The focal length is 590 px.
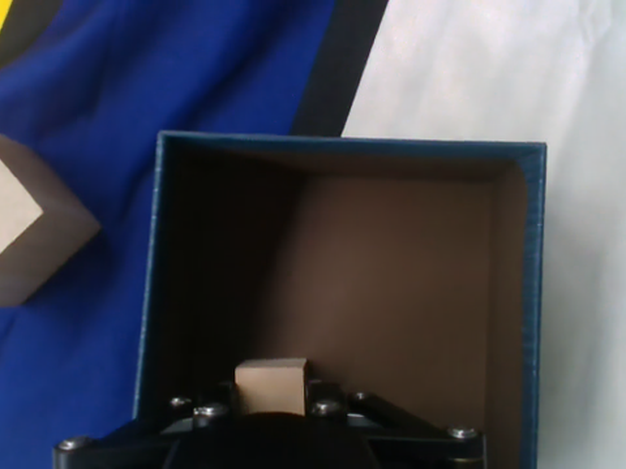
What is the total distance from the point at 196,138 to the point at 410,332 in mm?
135

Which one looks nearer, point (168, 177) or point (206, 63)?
point (168, 177)

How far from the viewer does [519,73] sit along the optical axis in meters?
0.29

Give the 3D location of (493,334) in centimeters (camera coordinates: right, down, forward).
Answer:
(8.0, 4.4, 26.8)

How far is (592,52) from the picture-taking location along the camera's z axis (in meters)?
0.29

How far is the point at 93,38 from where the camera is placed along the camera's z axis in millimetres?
281

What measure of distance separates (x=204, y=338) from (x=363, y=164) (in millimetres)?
113

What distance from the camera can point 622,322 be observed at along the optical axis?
27.7 cm

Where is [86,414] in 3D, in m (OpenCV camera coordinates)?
(-0.111, 0.088, 0.285)

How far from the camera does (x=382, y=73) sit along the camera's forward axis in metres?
0.29

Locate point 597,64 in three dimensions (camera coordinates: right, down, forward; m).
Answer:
(0.135, -0.081, 0.289)

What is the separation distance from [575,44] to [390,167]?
0.376ft

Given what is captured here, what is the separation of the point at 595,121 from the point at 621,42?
0.04 meters

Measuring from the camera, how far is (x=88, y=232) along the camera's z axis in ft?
0.93

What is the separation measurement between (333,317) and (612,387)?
0.421 ft

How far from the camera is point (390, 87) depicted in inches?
11.52

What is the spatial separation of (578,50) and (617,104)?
0.105 ft

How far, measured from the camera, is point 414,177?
0.28 metres

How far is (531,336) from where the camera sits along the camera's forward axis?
220mm

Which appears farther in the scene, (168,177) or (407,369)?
(407,369)

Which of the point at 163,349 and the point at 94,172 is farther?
the point at 94,172
